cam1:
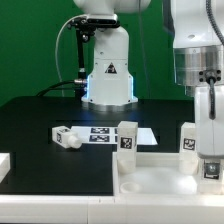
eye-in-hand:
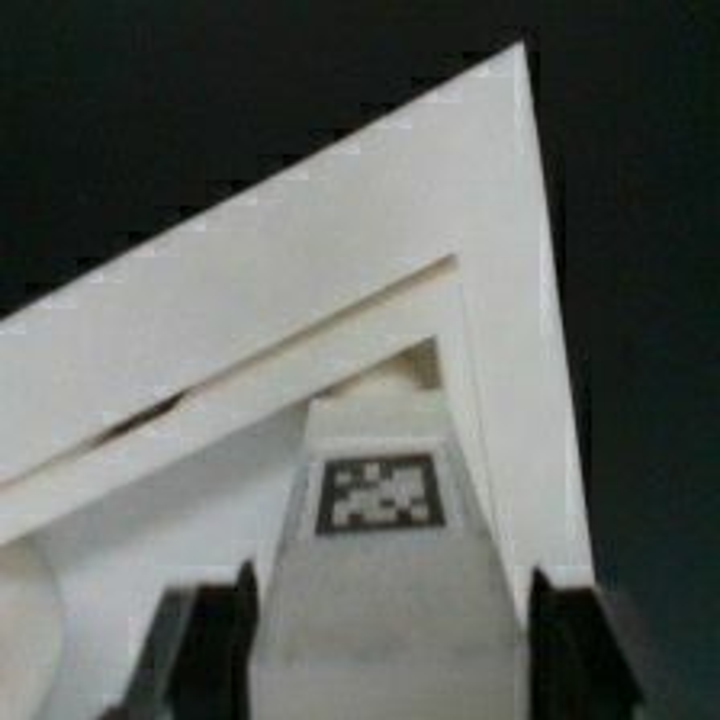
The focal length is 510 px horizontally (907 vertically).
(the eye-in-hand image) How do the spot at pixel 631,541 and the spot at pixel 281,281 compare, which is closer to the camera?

The spot at pixel 281,281

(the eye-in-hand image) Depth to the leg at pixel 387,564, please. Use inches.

2.6 inches

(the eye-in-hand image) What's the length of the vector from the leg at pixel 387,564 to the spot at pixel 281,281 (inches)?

2.4 inches

